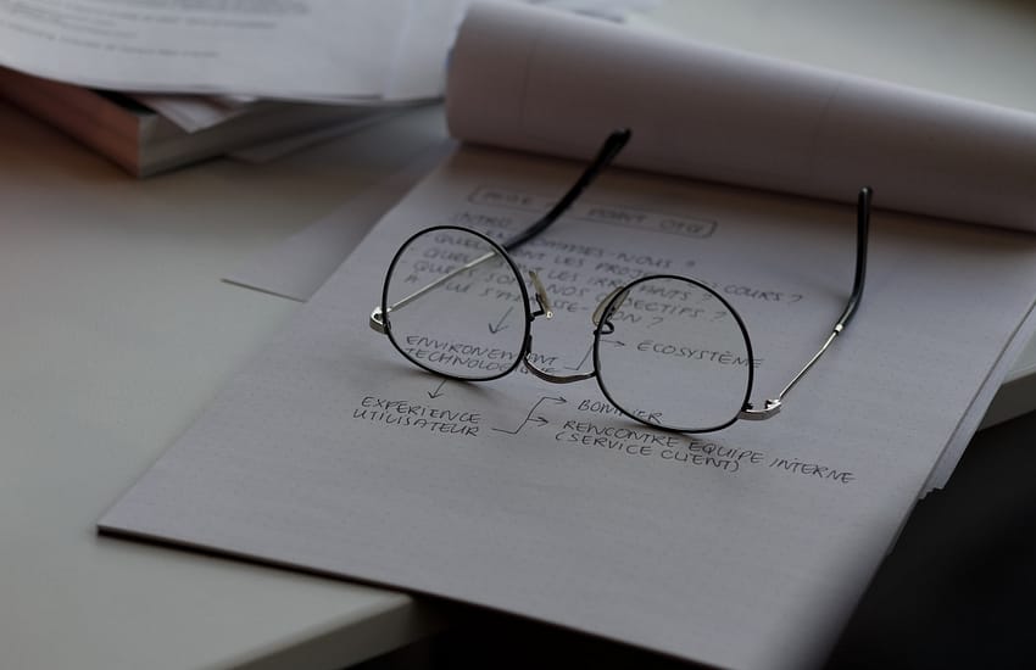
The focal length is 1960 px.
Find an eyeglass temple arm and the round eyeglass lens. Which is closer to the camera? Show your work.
Eyeglass temple arm: at (532, 230), depth ~ 69.9 cm
Round eyeglass lens: at (674, 355), depth ~ 62.5 cm
Depths: 62.5 < 69.9
Answer: round eyeglass lens
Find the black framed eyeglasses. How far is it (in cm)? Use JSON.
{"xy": [630, 323], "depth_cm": 63.6}
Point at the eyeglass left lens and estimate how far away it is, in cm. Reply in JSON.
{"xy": [456, 305], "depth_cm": 65.2}
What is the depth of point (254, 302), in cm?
65.0
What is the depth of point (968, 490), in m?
0.583
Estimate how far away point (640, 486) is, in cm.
56.7
